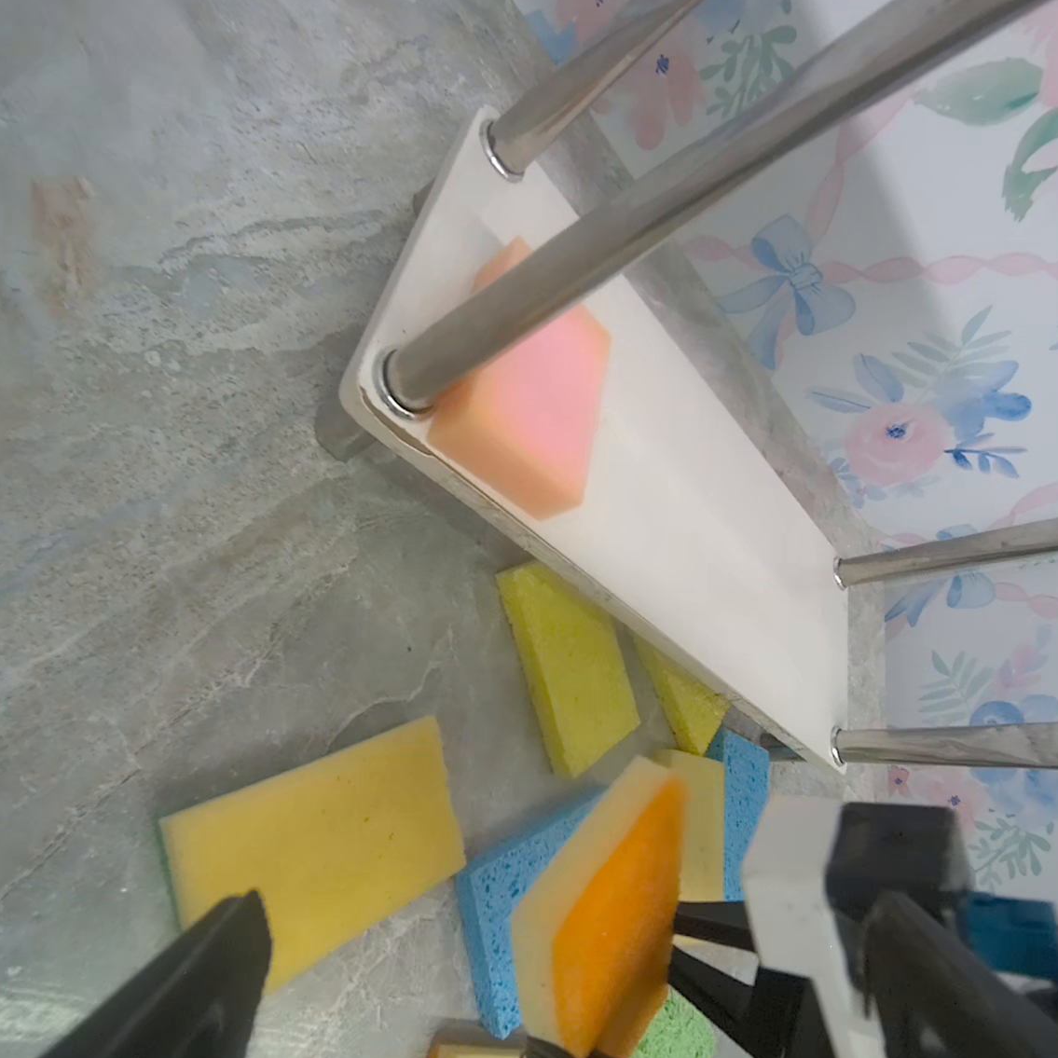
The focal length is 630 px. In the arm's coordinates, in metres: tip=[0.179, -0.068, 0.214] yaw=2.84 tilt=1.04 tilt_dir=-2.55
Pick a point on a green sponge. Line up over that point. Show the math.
Green sponge: pixel (675, 1054)
Spot straight below the gripper: (180, 828)
Offset right in the image ≈ 0.295 m
Offset up in the image ≈ -0.146 m
Image right, in the arm's axes = (cos(yaw), sin(yaw)) = (cos(2.84), sin(2.84)) = (-0.955, 0.297)
Image up, in the arm's axes = (-sin(yaw), cos(yaw)) = (-0.297, -0.955)
Move = offset right × image right + offset up × image up = 0.295 × (-0.955, 0.297) + (-0.146) × (-0.297, -0.955) = (-0.238, 0.227) m
Goal = tip + move = (0.179, -0.068) + (-0.238, 0.227) = (-0.059, 0.159) m
Distance to move = √((-0.238)² + 0.227²) = 0.329 m
Lined up to begin with (within 0.02 m)? 0.329 ≥ 0.02, so no
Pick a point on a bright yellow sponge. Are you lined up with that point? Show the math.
Bright yellow sponge: pixel (570, 646)
Spot straight below the gripper: (180, 828)
Offset right in the image ≈ 0.201 m
Offset up in the image ≈ 0.080 m
Image right, in the arm's axes = (cos(yaw), sin(yaw)) = (cos(2.84), sin(2.84)) = (-0.955, 0.297)
Image up, in the arm's axes = (-sin(yaw), cos(yaw)) = (-0.297, -0.955)
Move = offset right × image right + offset up × image up = 0.201 × (-0.955, 0.297) + 0.080 × (-0.297, -0.955) = (-0.216, -0.017) m
Goal = tip + move = (0.179, -0.068) + (-0.216, -0.017) = (-0.037, -0.085) m
Distance to move = √((-0.216)² + (-0.017)²) = 0.217 m
Lined up (within 0.02 m)? 0.217 ≥ 0.02, so no
